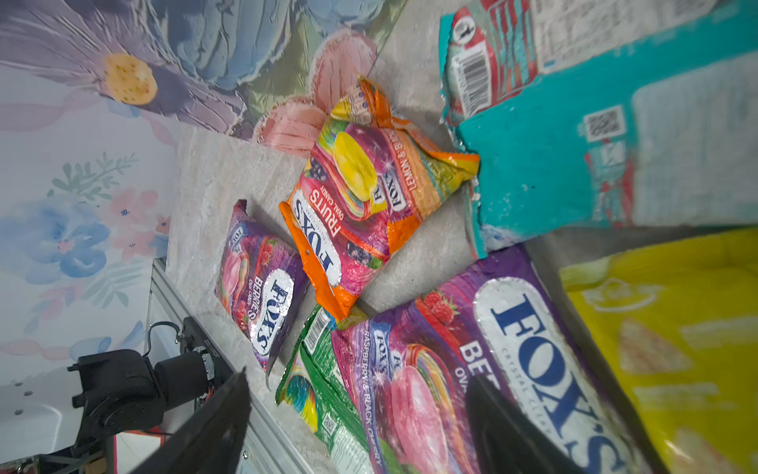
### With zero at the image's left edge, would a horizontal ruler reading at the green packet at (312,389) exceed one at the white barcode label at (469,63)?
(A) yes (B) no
B

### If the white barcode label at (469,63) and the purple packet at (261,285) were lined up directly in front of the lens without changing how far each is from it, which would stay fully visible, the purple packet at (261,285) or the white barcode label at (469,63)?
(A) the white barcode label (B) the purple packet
A

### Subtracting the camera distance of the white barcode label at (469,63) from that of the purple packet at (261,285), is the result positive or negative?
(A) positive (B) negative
A

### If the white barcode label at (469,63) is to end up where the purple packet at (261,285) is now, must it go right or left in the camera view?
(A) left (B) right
A

